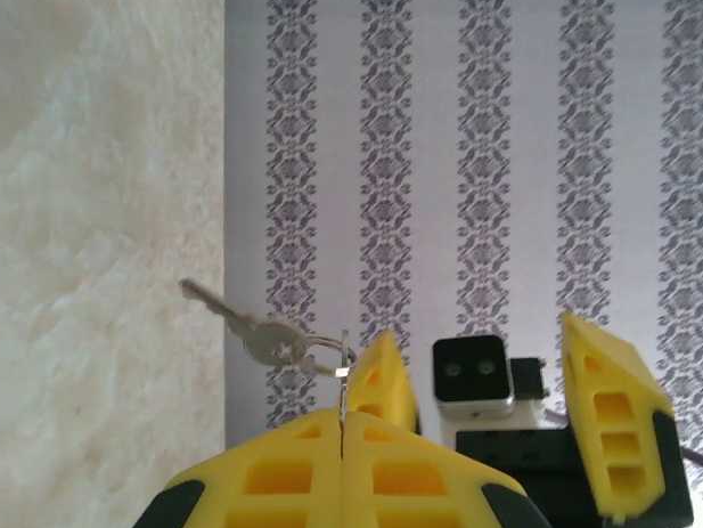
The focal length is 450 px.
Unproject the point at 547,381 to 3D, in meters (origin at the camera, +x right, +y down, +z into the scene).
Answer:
(0.269, 0.161, 0.617)

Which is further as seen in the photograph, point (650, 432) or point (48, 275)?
point (48, 275)

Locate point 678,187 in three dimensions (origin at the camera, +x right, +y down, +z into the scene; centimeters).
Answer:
(43.7, -10.2, 60.6)

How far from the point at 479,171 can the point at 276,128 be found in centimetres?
28.9

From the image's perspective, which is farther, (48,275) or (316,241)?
(316,241)

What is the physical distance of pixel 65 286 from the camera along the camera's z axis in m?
0.259

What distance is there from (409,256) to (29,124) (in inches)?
18.55

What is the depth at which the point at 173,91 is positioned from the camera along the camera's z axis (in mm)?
409

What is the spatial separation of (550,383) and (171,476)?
490mm

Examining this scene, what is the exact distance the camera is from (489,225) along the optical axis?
0.620 m

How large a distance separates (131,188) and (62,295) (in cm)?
10.8

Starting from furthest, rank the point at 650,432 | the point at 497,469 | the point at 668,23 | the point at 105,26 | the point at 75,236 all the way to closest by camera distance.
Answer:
1. the point at 668,23
2. the point at 105,26
3. the point at 75,236
4. the point at 497,469
5. the point at 650,432

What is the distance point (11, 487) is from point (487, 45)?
0.678 m

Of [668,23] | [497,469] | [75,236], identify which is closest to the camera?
[497,469]

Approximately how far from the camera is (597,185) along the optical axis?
611 mm

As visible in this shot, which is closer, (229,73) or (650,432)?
(650,432)

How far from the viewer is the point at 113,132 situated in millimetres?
310

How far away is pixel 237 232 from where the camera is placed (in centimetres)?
63.1

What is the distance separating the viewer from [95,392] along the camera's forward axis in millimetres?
288

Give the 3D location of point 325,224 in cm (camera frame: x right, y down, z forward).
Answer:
(-3.7, -5.6, 63.0)

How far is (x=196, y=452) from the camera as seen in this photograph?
458 mm

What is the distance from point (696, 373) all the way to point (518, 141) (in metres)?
0.392

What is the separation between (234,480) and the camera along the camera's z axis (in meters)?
0.063
